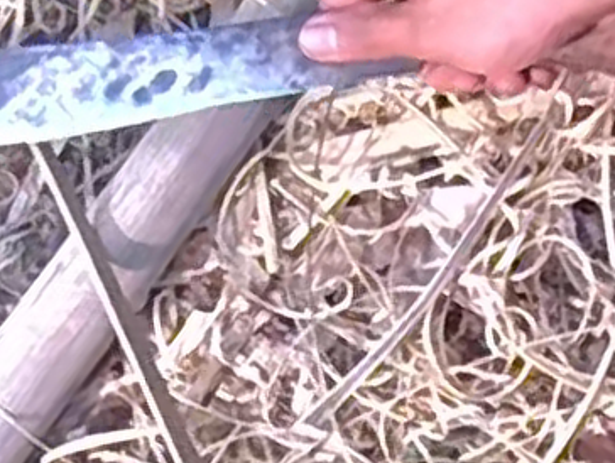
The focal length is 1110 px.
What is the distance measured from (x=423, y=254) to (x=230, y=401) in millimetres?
110

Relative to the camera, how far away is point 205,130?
0.496m

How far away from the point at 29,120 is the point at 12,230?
0.069 meters

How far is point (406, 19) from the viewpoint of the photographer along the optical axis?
1.381ft

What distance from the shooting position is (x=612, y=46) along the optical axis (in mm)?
441

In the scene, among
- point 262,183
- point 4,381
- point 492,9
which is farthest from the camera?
point 262,183

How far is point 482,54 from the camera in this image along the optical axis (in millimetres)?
411

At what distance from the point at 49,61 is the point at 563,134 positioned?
0.747 ft

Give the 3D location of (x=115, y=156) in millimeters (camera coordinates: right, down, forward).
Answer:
(-92, -36, 537)

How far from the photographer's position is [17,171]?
0.534 metres

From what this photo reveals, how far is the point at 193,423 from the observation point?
49.7 cm

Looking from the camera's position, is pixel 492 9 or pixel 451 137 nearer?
pixel 492 9

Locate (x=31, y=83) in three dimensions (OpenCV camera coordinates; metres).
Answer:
(-0.116, -0.062, 0.472)

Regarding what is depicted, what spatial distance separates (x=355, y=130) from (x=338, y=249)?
5.5cm

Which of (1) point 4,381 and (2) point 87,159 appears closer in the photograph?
(1) point 4,381

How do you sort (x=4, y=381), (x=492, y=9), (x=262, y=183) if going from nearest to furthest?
(x=492, y=9) < (x=4, y=381) < (x=262, y=183)

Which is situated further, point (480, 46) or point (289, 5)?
point (289, 5)

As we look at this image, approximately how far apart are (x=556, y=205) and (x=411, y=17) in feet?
0.425

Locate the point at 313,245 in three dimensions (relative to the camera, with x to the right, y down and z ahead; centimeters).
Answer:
(0.3, 0.7, 51.0)

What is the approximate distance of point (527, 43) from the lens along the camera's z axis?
1.321ft

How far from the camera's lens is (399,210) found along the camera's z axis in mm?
517

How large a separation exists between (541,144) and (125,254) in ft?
0.635

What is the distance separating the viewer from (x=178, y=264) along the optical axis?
0.520 metres
